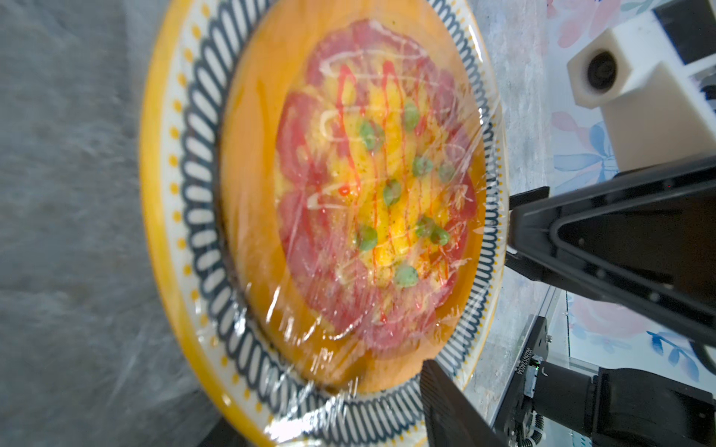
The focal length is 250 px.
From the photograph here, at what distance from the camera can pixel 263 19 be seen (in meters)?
0.069

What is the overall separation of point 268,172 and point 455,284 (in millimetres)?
125

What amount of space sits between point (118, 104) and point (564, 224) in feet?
0.499

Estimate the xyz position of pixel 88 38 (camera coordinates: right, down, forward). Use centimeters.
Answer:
(-7.0, -4.7, 6.6)

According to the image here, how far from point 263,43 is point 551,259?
0.122 m

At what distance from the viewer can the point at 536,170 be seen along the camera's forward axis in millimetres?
368

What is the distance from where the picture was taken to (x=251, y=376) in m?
0.070

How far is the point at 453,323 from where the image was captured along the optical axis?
0.148 meters

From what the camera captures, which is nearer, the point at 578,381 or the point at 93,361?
the point at 93,361

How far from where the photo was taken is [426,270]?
0.134 metres

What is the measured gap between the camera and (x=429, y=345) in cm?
13.4

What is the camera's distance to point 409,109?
0.116 m

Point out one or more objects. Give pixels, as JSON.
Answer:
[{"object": "plate", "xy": [196, 174]}]

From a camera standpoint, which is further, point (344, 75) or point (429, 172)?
point (429, 172)

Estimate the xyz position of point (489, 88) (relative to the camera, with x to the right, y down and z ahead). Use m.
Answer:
(0.085, -0.082, 0.157)

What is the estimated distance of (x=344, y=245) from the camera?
0.098 m

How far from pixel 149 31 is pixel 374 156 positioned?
0.080 metres
